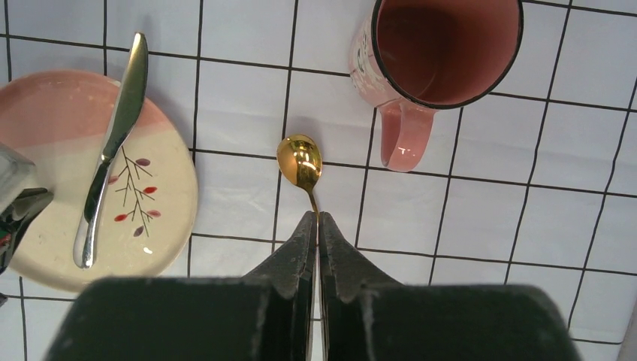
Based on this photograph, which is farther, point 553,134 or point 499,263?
point 499,263

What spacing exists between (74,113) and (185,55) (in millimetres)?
112

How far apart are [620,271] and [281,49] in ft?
1.370

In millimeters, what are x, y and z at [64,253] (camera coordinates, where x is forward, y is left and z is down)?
(309, 248, 70)

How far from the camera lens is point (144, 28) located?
0.282 m

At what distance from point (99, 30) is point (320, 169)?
9.02 inches

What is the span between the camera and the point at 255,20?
284mm

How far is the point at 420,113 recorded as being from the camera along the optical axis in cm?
19.6

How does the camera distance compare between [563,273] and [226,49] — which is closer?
[226,49]

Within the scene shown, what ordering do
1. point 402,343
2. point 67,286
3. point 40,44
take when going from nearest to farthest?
1. point 402,343
2. point 40,44
3. point 67,286

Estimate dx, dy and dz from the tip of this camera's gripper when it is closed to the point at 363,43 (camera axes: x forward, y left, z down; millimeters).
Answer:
(56, -28, -104)

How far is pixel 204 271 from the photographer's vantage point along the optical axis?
0.325 metres

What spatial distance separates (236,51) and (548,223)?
13.79 inches

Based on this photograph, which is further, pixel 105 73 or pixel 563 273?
pixel 563 273

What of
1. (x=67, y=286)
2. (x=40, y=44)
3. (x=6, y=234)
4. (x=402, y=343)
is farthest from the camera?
(x=67, y=286)

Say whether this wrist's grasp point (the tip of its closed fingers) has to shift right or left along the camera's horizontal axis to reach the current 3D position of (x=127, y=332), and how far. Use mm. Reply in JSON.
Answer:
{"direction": "left", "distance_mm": 16}

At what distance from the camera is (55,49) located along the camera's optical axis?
0.925ft

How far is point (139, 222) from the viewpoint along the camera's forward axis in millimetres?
306

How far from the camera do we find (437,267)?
0.333m

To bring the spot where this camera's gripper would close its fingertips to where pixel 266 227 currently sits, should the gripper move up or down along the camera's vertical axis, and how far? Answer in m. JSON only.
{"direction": "down", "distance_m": 0.029}

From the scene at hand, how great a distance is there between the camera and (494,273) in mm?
336

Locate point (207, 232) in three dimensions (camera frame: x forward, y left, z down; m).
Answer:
(0.318, 0.111, 0.051)

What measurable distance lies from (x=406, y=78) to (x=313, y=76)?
8.2 cm

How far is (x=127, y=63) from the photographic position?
0.286m

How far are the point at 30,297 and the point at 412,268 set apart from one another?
0.387 m

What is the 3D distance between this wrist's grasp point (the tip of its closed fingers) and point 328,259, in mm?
61

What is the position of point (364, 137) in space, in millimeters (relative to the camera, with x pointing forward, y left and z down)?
(306, -41, -41)
